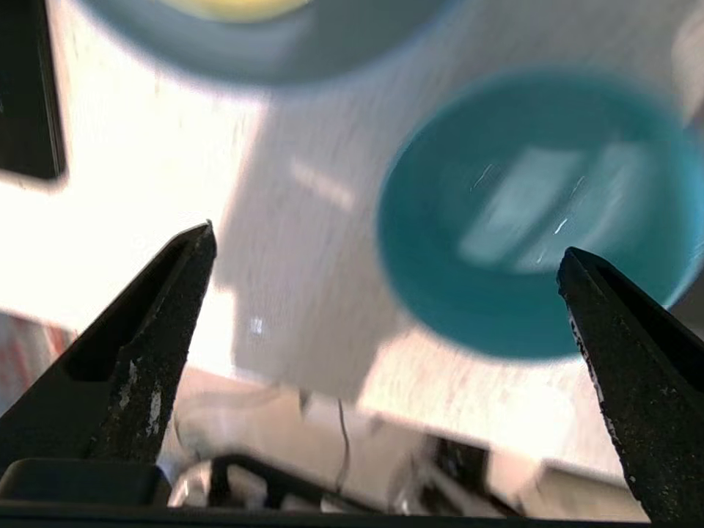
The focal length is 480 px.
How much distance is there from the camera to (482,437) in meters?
0.283

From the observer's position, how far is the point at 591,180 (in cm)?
20.7

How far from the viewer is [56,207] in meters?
0.269

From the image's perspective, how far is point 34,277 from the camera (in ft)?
0.964

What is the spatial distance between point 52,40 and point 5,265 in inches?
5.77

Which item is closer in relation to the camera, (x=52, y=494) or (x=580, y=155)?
(x=52, y=494)

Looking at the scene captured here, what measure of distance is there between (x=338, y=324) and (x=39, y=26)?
0.211 meters

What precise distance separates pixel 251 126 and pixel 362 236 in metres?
0.078

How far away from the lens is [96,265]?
282mm

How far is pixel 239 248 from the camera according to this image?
0.262m

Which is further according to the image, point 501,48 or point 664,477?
point 501,48

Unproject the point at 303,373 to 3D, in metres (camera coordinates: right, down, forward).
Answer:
(-0.030, 0.066, 0.286)

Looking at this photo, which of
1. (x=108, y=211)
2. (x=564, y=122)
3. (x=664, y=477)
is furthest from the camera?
(x=108, y=211)

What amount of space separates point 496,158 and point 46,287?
0.911 ft

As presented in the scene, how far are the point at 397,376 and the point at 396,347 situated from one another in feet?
0.062

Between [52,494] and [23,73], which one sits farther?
[23,73]

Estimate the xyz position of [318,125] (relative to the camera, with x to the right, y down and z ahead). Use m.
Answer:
(-0.016, -0.067, 0.230)

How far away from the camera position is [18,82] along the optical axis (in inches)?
9.25

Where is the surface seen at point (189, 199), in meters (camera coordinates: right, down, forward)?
(-0.088, -0.035, 0.255)

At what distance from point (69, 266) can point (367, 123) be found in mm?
201

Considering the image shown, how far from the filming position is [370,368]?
279mm

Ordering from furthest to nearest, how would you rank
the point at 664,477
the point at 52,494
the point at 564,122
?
the point at 564,122 > the point at 664,477 > the point at 52,494

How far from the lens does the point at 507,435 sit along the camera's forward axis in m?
0.280
